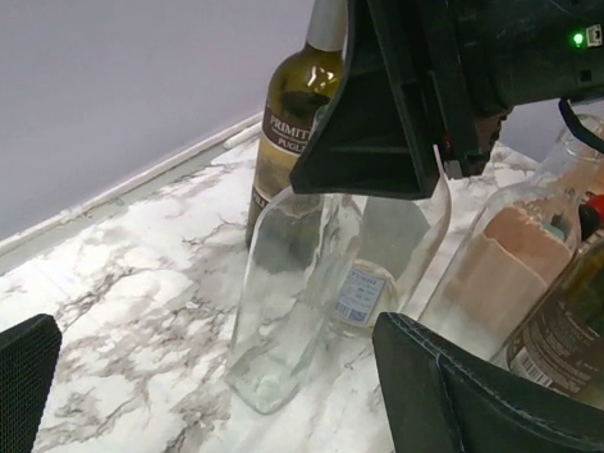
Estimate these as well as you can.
If I drew a straight line from the spot at (282, 132) to the spot at (114, 275), how long would it be?
1. 10 cm
2. 5 cm
3. 21 cm
3
What's the camera depth reading for the spot at (114, 275)?
1. 51 cm
2. 27 cm
1
Depth reading at the spot at (32, 288)?
1. 133 cm
2. 48 cm
3. 80 cm
4. 221 cm
2
Distance of the spot at (310, 270) relative to the spot at (172, 223)?
1. 17 cm
2. 26 cm
2
When you look at this picture and think about how far things are from the camera, which would you say is nearer, the spot at (282, 132) or the spot at (172, 223)?
1. the spot at (282, 132)
2. the spot at (172, 223)
1
I need to know which is nearer the camera, the spot at (356, 143) or the spot at (269, 238).
1. the spot at (356, 143)
2. the spot at (269, 238)
1
